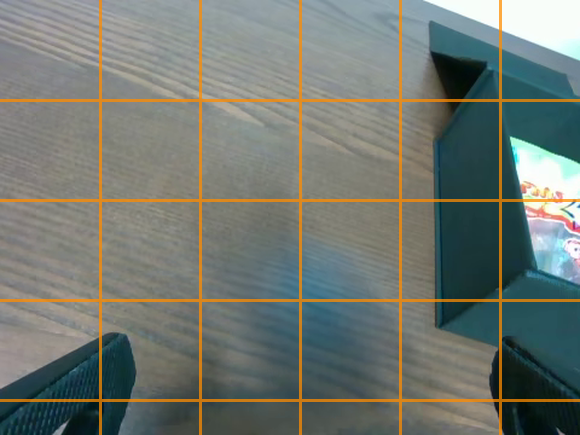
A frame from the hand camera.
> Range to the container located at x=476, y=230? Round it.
Close to 23cm.
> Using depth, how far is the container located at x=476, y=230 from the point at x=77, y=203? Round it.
Estimated: 23cm.
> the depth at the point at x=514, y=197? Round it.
About 20cm from the camera.
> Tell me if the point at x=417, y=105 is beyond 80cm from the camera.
No
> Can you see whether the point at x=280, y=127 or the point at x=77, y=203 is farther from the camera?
Farther: the point at x=280, y=127
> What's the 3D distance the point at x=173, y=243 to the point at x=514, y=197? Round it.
19cm
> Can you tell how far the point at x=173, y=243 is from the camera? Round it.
It's 23cm away.
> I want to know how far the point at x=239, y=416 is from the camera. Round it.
About 19cm from the camera.
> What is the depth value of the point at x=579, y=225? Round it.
Depth: 29cm.
